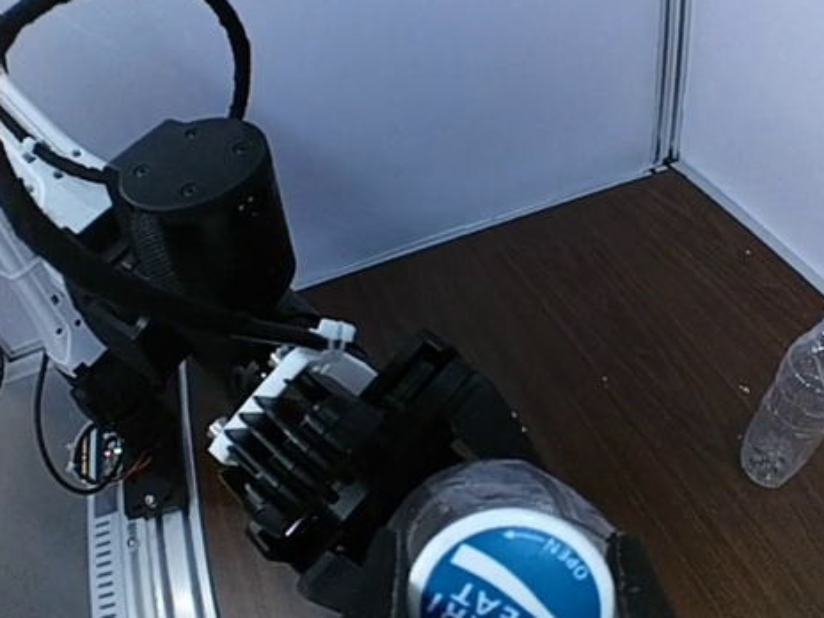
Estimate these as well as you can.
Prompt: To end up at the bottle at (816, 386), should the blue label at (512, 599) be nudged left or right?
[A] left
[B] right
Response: [B]

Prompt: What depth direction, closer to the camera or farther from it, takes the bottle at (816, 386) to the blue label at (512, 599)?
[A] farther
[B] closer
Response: [B]

